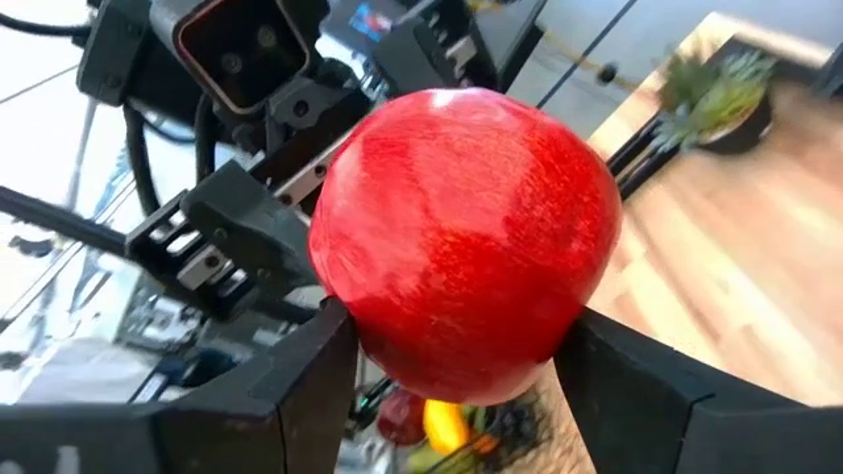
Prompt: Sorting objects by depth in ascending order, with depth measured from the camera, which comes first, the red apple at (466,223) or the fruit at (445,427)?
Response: the red apple

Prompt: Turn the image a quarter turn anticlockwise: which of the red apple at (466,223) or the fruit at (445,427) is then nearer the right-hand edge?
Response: the fruit

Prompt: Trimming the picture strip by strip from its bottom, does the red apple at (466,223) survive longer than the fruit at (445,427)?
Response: yes

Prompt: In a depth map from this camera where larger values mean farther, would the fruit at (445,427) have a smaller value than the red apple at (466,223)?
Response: no

